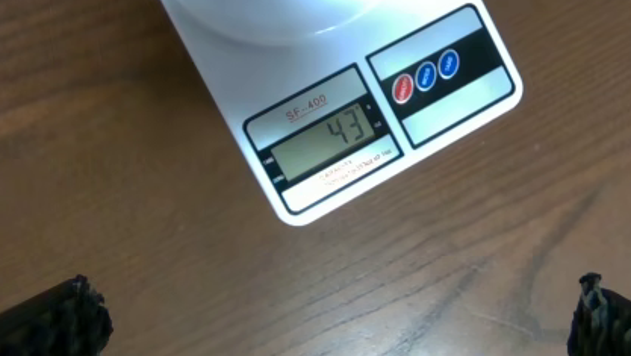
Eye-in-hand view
What's the distance from my viewpoint to pixel column 563, row 56?
A: 54.5 cm
B: 106.6 cm
C: 208.4 cm
D: 27.9 cm
D
depth of pixel column 407, row 174
A: 47.9 cm
B: 27.4 cm
B
please estimate depth for pixel column 94, row 67
A: 27.2 cm
B: 10.6 cm
C: 17.0 cm
D: 43.5 cm
A
depth from camera for pixel column 525, row 134
A: 40.1 cm
B: 58.3 cm
C: 27.6 cm
D: 84.8 cm
C
Looking at this photo, what's the depth of pixel column 489, row 97?
A: 38.8 cm
B: 26.1 cm
C: 11.8 cm
D: 17.5 cm
B
